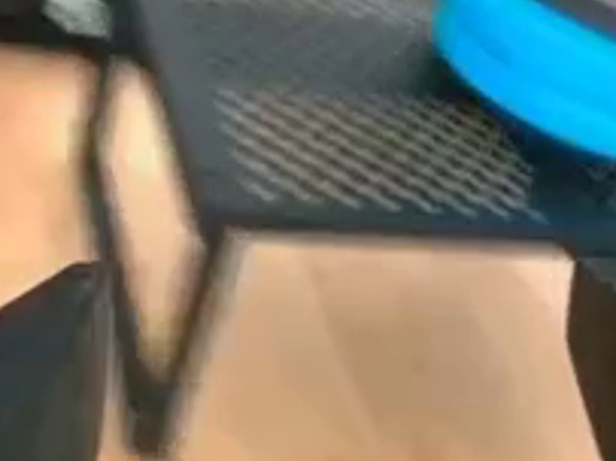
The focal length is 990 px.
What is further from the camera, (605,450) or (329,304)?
(329,304)

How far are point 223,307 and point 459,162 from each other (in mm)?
153

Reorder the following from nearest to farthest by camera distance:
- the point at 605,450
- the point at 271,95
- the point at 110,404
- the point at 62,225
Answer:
the point at 605,450 < the point at 271,95 < the point at 110,404 < the point at 62,225

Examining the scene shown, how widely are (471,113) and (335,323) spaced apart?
5.42 inches

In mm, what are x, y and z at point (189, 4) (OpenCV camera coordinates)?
(-53, -101, 428)

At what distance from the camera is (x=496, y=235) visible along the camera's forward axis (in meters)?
0.37

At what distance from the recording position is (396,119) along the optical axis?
40.7cm

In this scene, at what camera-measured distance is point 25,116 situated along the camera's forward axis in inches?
21.89

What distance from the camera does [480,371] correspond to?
51.7 centimetres

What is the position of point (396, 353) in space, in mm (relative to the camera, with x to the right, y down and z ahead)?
(43, 61, 505)

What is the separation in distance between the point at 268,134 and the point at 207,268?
60mm

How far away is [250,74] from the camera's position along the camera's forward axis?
1.304 ft

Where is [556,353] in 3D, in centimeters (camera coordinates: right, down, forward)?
(13.3, 6.5, 54.7)

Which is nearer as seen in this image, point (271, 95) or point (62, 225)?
point (271, 95)

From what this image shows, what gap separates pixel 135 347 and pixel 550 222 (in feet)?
0.62

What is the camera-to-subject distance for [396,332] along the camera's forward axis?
1.698ft

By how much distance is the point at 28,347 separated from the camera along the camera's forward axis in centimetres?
8.1

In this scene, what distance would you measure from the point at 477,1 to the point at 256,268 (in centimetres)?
19.1

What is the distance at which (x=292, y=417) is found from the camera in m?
0.45

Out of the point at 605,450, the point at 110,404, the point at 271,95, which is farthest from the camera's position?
the point at 110,404

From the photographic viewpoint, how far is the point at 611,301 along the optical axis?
99 mm

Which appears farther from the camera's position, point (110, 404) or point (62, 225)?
point (62, 225)
